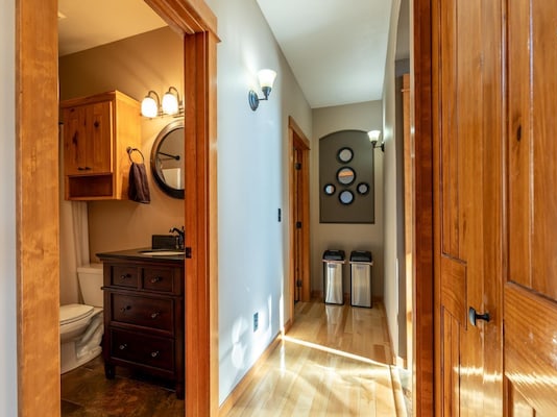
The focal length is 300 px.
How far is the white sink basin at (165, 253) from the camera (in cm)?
219.4
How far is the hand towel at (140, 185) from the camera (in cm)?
246.3
